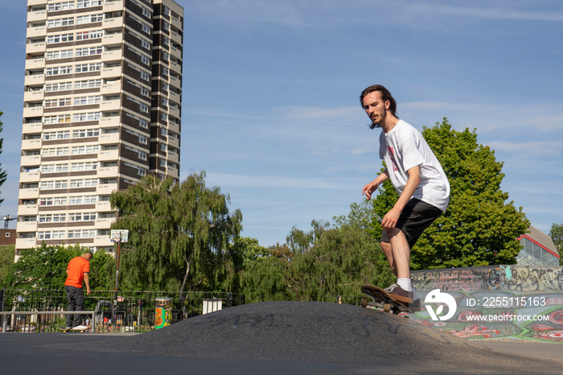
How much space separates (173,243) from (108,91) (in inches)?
1798

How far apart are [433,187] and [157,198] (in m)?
33.6

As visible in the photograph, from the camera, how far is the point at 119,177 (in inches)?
2936

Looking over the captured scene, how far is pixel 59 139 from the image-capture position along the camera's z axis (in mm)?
77125

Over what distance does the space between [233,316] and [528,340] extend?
12.4 metres

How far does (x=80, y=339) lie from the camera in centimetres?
649

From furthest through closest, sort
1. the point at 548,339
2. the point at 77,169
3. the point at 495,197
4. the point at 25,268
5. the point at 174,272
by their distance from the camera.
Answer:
the point at 77,169 > the point at 25,268 > the point at 174,272 > the point at 495,197 > the point at 548,339

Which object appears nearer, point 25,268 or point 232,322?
point 232,322

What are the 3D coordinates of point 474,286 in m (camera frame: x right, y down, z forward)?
(5.62, 2.86, 16.48)

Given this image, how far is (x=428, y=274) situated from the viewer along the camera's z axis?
18.2m

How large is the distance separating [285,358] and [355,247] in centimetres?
3997

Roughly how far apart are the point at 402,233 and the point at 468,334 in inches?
467

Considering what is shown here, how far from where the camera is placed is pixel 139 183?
38969 millimetres

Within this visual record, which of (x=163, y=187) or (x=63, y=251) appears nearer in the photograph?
(x=163, y=187)

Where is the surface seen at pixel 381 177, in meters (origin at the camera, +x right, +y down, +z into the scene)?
(1.08, -0.11, 6.11)

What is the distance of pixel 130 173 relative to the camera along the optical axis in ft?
253

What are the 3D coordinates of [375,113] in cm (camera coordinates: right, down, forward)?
(94, -74, 567)

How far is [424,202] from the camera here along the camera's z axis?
17.6ft

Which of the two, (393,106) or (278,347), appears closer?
(278,347)

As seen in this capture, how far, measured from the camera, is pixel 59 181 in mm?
77000

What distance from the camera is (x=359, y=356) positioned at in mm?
4273

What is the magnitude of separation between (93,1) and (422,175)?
271 ft

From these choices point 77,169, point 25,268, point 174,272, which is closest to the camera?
point 174,272
